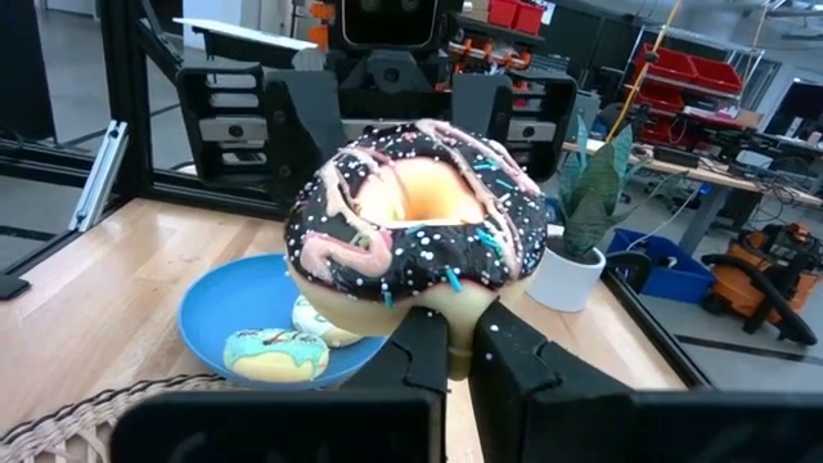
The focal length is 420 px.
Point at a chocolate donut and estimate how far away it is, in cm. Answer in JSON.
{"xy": [418, 220], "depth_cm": 10.8}
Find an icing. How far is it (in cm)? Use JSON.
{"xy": [250, 342], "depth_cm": 31.7}
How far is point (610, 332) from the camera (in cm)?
53.5
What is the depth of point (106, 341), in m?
0.35
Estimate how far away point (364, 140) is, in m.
0.12
